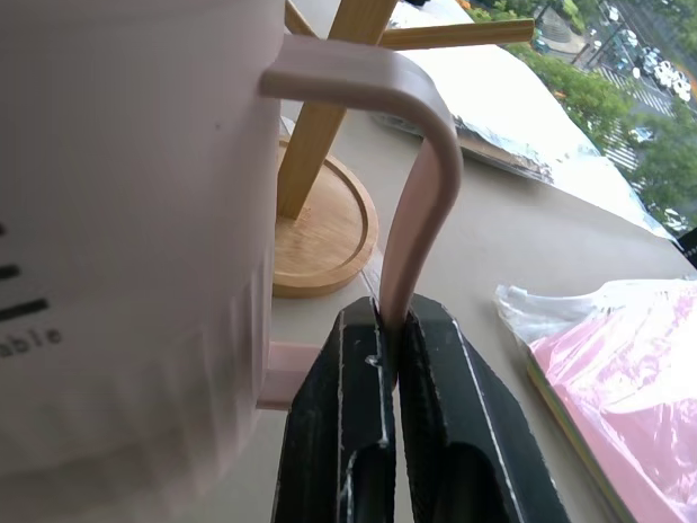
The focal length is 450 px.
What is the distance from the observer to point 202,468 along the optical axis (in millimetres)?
103

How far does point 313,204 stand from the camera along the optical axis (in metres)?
0.26

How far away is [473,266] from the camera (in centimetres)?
30.7

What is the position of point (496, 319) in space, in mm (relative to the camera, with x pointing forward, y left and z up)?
(279, -92, -36)

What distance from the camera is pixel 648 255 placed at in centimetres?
44.6

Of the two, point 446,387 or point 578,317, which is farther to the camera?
point 578,317

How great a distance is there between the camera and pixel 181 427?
0.09m

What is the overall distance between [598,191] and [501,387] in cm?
47.7

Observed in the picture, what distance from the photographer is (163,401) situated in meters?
0.08

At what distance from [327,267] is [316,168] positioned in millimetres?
53

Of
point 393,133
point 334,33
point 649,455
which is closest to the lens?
point 334,33

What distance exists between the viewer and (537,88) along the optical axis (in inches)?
23.12

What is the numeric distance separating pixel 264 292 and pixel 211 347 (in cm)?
1.5

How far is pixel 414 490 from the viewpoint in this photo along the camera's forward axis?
0.224 feet

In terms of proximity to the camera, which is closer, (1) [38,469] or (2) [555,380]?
(1) [38,469]

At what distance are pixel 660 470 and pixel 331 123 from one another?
9.70 inches

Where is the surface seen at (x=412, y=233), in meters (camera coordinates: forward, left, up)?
(0.071, -0.010, 0.004)

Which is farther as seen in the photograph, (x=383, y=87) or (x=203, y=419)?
(x=203, y=419)

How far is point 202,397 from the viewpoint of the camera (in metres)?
0.09

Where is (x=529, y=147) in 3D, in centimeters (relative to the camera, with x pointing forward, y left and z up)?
(43.0, -17.5, 11.1)

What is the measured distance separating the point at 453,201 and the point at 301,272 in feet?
0.56

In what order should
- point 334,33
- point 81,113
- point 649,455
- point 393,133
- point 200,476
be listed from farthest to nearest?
point 393,133, point 649,455, point 334,33, point 200,476, point 81,113
